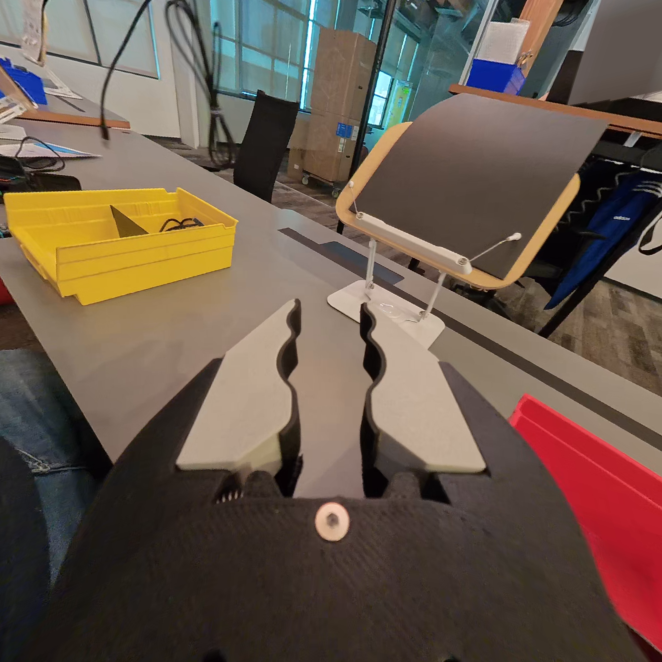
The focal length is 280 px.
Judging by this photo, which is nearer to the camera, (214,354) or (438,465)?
(438,465)

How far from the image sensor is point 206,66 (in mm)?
3746

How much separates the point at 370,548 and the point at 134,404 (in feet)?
1.203

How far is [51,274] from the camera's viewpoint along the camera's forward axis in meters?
0.389

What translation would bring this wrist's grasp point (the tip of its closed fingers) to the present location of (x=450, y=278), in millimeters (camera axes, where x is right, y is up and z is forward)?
(1115, 478, 2448)

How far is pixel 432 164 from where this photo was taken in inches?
19.19

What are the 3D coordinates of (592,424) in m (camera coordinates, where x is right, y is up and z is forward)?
(0.432, -0.154, 0.459)

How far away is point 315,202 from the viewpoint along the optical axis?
360.8cm

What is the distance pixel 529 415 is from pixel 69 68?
5.690m

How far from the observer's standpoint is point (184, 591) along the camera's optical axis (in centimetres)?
4.2

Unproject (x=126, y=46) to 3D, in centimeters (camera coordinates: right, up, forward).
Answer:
(-272.0, 378.5, 369.8)

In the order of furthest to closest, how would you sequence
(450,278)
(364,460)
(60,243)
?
(450,278) → (60,243) → (364,460)

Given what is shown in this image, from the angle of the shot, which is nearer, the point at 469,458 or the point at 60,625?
the point at 60,625

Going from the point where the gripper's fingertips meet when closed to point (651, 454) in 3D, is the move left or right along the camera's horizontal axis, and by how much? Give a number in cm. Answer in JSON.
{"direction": "right", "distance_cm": 49.9}

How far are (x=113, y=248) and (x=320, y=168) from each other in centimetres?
405.5

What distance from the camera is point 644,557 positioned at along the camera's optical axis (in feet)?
0.952

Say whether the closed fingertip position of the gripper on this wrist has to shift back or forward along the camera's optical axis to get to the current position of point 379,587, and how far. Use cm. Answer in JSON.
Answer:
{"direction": "back", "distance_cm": 11.0}

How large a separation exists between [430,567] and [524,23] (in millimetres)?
1963

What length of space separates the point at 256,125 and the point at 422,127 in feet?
3.910

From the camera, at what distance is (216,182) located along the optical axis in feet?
3.587

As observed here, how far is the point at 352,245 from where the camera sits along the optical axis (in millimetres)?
859

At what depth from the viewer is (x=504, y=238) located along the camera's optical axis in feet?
1.380

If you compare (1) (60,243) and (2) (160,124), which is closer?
(1) (60,243)

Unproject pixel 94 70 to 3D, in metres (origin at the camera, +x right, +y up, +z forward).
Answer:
(-3.032, 3.337, 3.563)

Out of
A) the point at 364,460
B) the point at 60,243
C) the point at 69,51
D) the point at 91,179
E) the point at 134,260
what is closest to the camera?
the point at 364,460

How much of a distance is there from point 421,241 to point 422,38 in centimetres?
611.5

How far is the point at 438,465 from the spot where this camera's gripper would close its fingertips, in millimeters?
103
